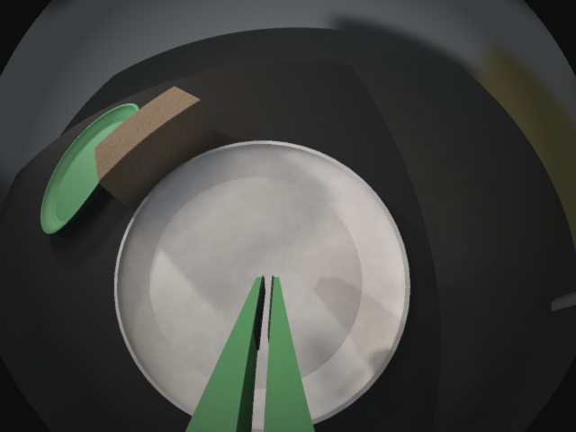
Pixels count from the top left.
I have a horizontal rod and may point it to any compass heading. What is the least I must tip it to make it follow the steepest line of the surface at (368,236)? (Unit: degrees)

22°.

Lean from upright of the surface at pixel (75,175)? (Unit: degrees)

90°.

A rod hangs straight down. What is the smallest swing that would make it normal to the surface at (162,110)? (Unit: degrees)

0°.

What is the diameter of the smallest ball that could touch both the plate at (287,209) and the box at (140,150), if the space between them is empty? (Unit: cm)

1.0 cm.

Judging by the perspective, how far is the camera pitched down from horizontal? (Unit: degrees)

64°.

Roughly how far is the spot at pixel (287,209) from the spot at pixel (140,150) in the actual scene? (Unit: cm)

13.9 cm.

